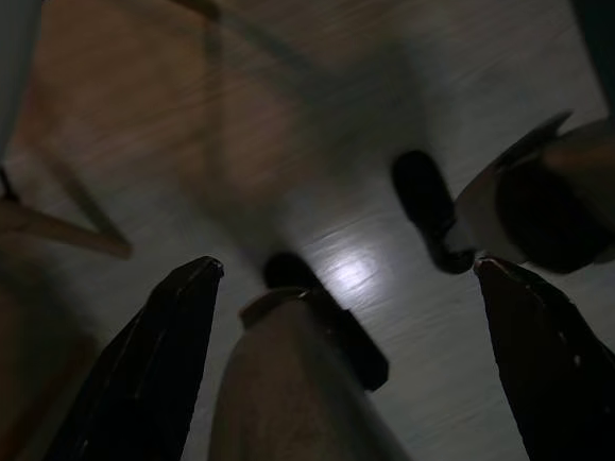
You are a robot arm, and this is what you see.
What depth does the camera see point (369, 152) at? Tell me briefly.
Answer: From where the picture was taken, point (369, 152) is about 60.0 cm away.
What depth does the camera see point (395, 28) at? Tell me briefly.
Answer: From where the picture was taken, point (395, 28) is about 58.8 cm away.
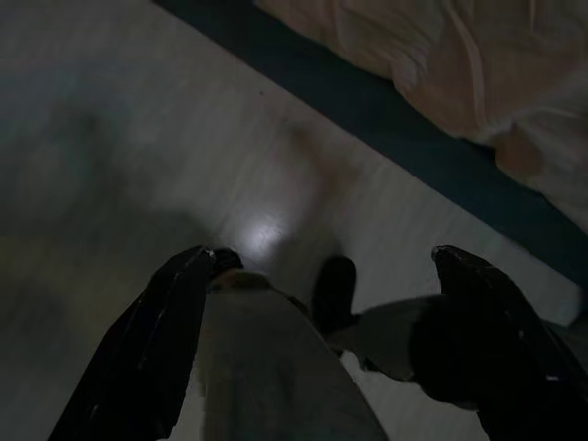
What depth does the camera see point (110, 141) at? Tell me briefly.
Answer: From where the picture was taken, point (110, 141) is about 58.2 cm away.
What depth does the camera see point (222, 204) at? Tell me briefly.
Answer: From where the picture was taken, point (222, 204) is about 61.7 cm away.
